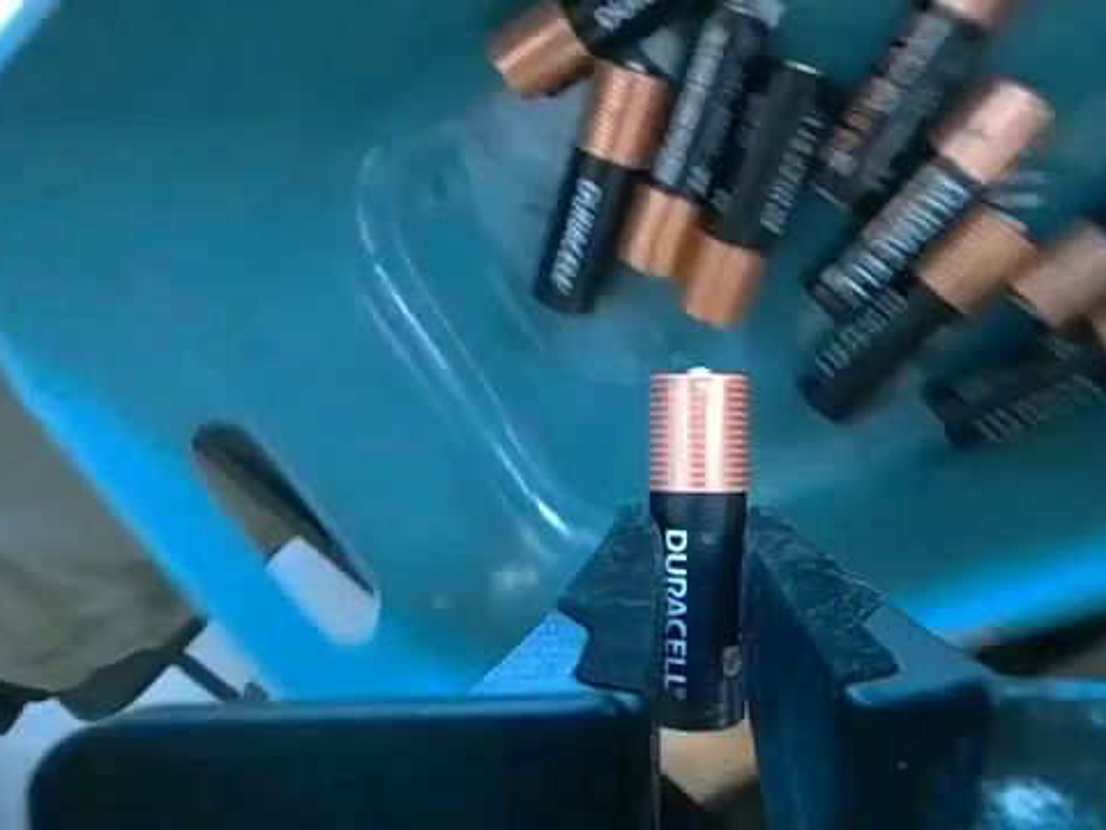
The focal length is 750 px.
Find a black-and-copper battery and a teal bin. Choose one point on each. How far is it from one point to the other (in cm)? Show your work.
Black-and-copper battery: at (697, 400), depth: about 10.2 cm
Teal bin: at (252, 174), depth: about 13.7 cm
Gap across the image: about 8.9 cm
Depth gap = 13.7 - 10.2 = 3.5 cm
Straight-line distance = sqrt(gap across the image^2 + depth gap^2) = sqrt(8.9^2 + 3.5^2) = 9.6 cm
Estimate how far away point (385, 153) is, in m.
0.15
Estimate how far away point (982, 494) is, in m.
0.15
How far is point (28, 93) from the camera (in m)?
0.10
